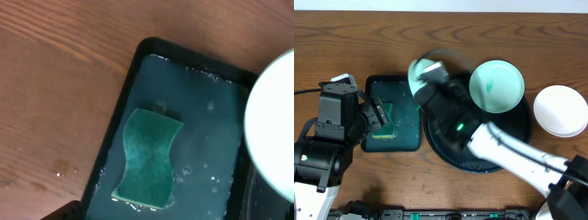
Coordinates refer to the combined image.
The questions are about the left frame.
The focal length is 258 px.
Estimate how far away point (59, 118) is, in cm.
33.4
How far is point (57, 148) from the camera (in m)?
0.33
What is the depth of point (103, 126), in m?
0.34
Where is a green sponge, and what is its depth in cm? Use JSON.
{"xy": [148, 158], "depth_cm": 31.9}
